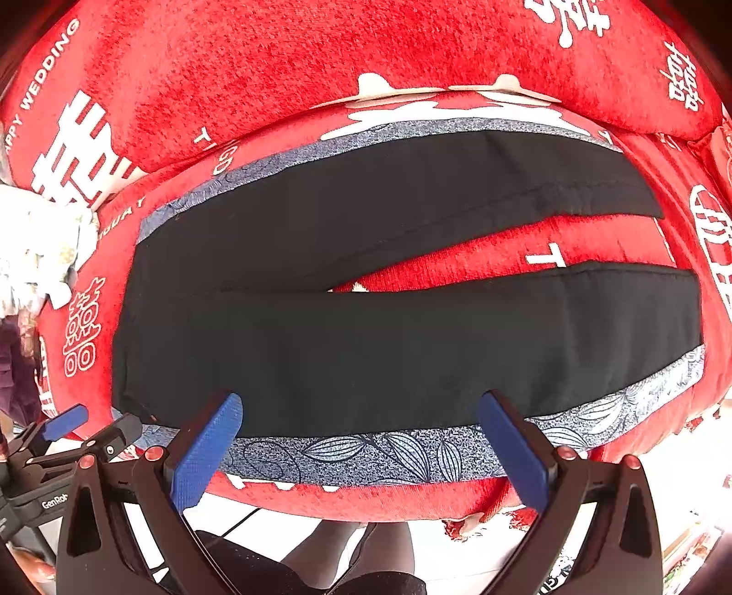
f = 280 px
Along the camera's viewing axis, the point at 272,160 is 31.0 cm out.
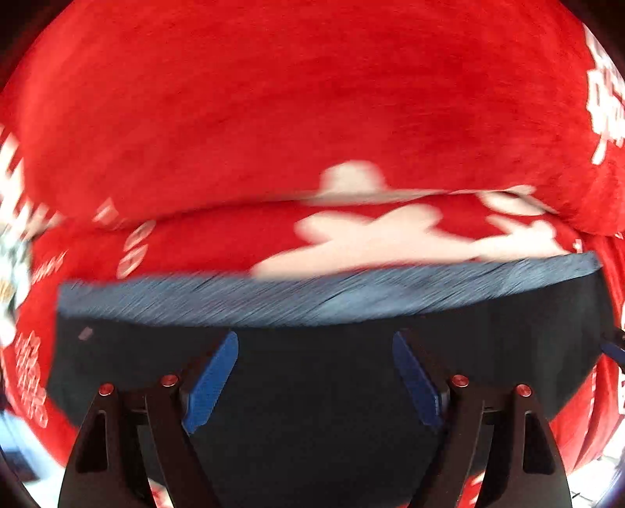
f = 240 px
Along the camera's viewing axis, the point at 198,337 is 17.1 cm out.
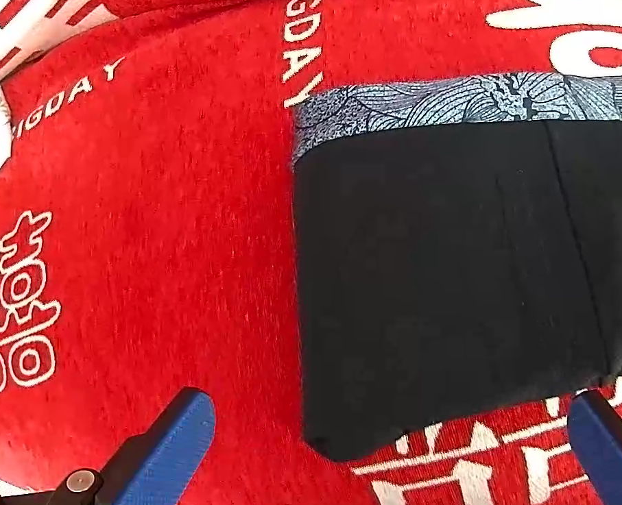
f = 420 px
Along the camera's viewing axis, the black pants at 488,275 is 20.9 cm out.
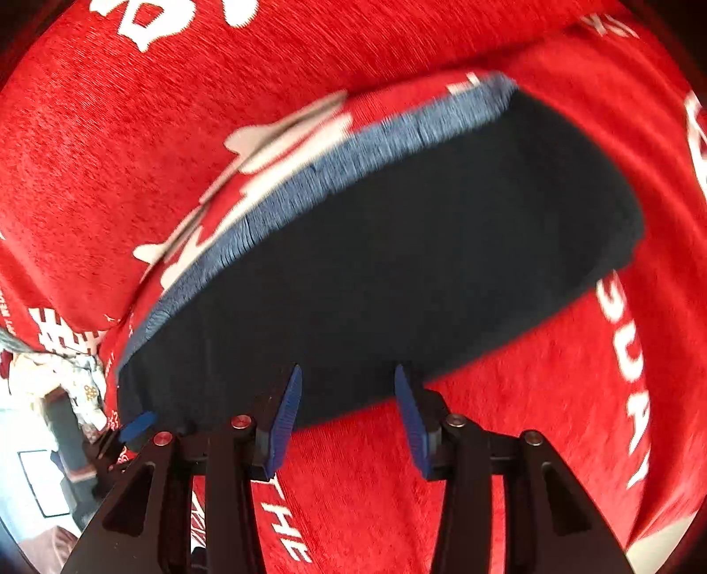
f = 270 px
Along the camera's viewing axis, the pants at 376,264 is 15.2 cm out.
